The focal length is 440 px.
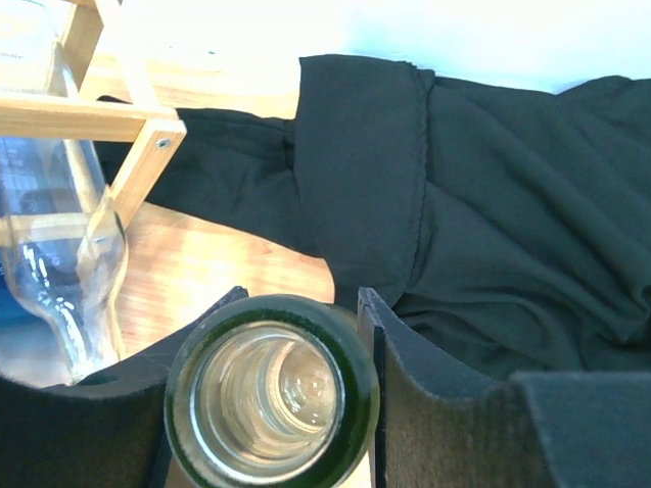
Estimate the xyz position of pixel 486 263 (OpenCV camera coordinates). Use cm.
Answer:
(11.0, 1.4, 30.0)

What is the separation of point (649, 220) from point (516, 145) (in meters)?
0.099

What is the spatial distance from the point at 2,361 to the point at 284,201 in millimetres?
212

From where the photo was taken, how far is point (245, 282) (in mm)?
372

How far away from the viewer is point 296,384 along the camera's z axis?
0.105m

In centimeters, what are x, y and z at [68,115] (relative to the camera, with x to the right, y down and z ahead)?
(-11.8, -5.9, 20.0)

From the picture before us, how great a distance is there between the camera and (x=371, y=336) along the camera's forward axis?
10.4 cm

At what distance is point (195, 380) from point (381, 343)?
4.0 cm

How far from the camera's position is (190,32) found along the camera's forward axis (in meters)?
0.433

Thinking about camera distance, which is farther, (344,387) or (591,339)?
(591,339)

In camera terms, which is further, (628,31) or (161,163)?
(628,31)

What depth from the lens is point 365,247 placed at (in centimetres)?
31.8

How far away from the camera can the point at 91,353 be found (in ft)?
0.715

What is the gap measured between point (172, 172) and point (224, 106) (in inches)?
3.74

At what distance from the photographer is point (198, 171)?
0.362 metres

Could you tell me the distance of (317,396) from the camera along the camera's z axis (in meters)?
0.105

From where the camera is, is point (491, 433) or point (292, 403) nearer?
point (491, 433)

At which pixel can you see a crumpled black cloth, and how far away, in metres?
[558, 224], 0.307 metres
